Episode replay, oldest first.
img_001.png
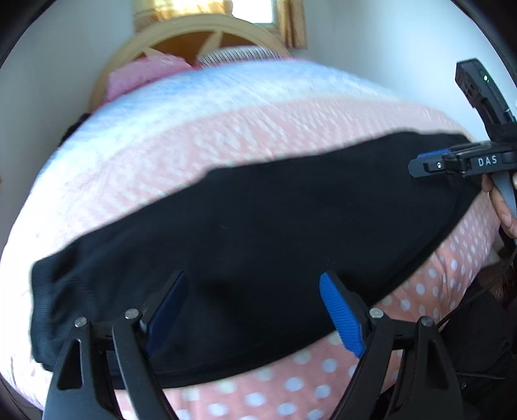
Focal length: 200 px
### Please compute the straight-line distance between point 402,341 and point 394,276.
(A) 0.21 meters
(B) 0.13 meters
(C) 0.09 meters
C

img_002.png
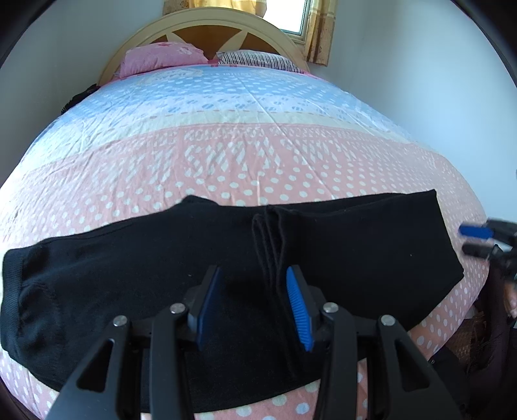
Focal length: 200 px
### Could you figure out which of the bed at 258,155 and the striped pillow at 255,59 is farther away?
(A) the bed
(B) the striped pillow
B

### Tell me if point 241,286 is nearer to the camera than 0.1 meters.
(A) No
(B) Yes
A

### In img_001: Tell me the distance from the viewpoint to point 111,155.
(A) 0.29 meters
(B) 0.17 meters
A

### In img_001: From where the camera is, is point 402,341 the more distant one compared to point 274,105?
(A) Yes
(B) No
B

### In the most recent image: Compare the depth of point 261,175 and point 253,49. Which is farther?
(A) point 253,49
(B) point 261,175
A

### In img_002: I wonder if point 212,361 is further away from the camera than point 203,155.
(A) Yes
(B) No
B

